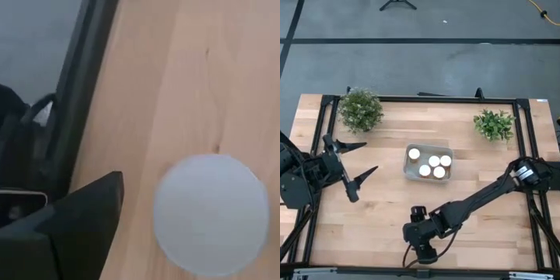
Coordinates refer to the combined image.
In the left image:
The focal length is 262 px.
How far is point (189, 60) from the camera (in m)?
0.18
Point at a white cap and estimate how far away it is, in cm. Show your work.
Position in the image: (212, 213)
Opposite edges: (153, 215), (269, 215)
Size in pixels = 269 - 153 = 116 px
True size ≈ 4.4 cm
Distance = focal length × true size / size in pixels = 262 × 4.4 / 116 = 9.9 cm
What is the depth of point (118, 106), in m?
0.18
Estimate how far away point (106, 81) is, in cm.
19.1
